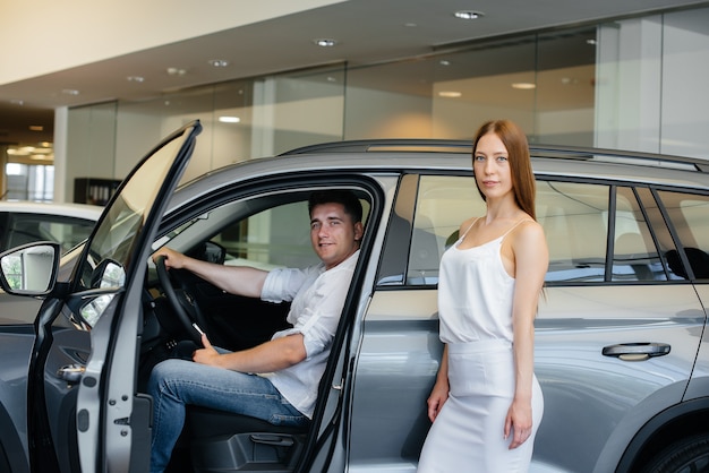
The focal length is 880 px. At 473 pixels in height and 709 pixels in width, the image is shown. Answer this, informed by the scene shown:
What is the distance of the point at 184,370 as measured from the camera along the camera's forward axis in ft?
8.88

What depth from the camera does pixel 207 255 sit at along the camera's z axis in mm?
3471

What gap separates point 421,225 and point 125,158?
484 inches

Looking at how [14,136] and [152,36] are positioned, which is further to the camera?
[14,136]

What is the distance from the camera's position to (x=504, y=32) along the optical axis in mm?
8055

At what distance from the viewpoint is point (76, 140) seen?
15555mm

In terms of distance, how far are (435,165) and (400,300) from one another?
431mm

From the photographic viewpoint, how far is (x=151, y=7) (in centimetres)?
952

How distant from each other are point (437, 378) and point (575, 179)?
2.46 feet

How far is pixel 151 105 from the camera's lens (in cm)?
1355

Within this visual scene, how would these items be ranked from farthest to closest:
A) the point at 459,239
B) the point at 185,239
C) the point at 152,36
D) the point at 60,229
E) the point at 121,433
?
the point at 152,36 > the point at 60,229 > the point at 185,239 > the point at 459,239 > the point at 121,433

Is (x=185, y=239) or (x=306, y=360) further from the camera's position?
(x=185, y=239)

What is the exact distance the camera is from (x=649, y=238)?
262 cm

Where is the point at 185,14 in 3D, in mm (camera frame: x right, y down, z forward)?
(-1710, -2247, 8906)

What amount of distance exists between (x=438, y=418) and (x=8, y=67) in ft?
39.7

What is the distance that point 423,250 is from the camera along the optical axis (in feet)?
8.34

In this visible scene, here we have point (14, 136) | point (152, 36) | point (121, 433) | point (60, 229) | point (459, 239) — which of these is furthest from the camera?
point (14, 136)

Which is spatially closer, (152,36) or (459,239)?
(459,239)

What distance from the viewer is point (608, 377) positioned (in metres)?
2.45

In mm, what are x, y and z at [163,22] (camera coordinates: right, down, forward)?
(-2005, -2255, 9266)

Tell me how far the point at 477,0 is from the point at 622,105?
5.26ft

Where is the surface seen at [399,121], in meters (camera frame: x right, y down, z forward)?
(0.47, -1.20, 9.23)

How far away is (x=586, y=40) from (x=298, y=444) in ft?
19.3
